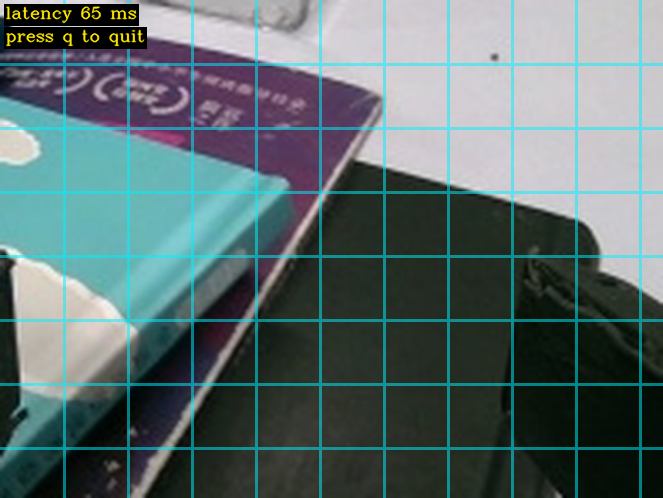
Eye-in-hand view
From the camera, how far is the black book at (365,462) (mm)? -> Estimated at 140 mm.
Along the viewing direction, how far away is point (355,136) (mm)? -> Estimated at 198 mm.
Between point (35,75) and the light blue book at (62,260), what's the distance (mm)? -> approx 108 mm
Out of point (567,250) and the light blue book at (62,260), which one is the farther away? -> Looks like point (567,250).
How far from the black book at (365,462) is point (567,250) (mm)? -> Close to 77 mm.
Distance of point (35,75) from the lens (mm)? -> Depth: 218 mm.
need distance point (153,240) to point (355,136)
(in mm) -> roughly 78 mm
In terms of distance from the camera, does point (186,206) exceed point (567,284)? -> Yes.
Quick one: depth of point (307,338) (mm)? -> 159 mm or so.
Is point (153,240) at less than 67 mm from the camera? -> No.
